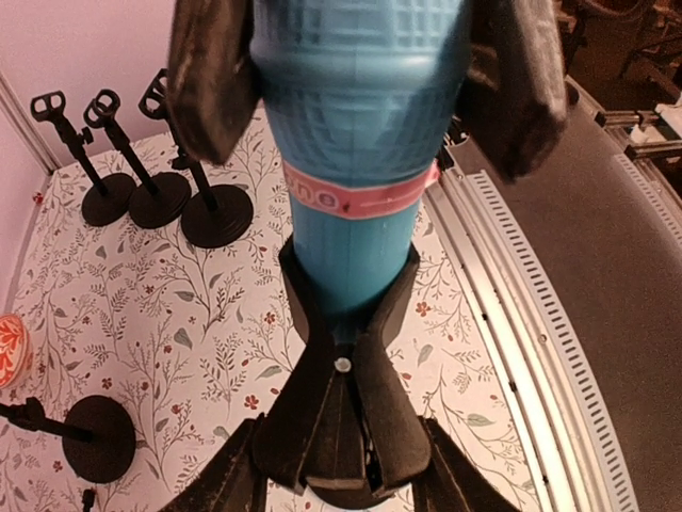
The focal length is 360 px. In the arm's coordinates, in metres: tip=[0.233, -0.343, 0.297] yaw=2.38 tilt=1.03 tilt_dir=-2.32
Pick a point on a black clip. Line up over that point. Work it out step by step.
Black clip: at (341, 404)
Spot straight below the gripper: (338, 435)
Gap right in the image: about 0.002 m
Gap up in the image: about 0.006 m
Image right, in the arm's axes = (cos(yaw), sin(yaw)) = (cos(2.38), sin(2.38)) = (-0.724, 0.690)
Image up, in the arm's axes = (-sin(yaw), cos(yaw)) = (-0.690, -0.724)
Move = gap right * image right + gap up * image up = 0.002 * (-0.724, 0.690) + 0.006 * (-0.690, -0.724) = (-0.006, -0.003) m
Target = tip + move = (0.233, -0.343) + (-0.006, -0.003) = (0.227, -0.346) m
Distance to move = sqrt((-0.006)^2 + (-0.003)^2) = 0.007 m
Lined up already (within 0.02 m)? 0.007 < 0.02, so yes
